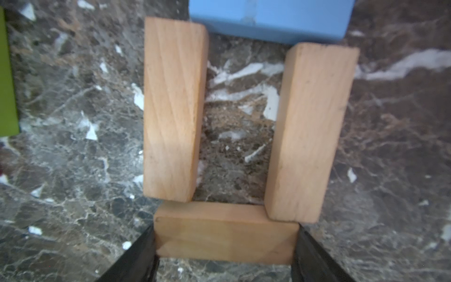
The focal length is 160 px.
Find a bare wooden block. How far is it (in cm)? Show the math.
Position in the image: (216, 231)
Edge pixels: (154, 227), (296, 236)
Span in pixels = √((296 − 154)² + (236 − 227)²) = 142 px
True span ≈ 7.5 cm
Depth = focal length × true span / span in pixels = 160 × 7.5 / 142 = 8.5 cm
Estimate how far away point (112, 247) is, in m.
0.107
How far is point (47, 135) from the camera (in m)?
0.091
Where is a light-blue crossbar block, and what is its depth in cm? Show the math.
Position in the image: (289, 21)
Edge pixels: (196, 22), (348, 22)
Span in pixels = 348 − 196 = 152 px
True span ≈ 5.8 cm
Depth = focal length × true span / span in pixels = 160 × 5.8 / 152 = 6.1 cm
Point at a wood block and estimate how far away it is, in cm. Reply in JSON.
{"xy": [320, 67], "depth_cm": 6.3}
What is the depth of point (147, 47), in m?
0.066
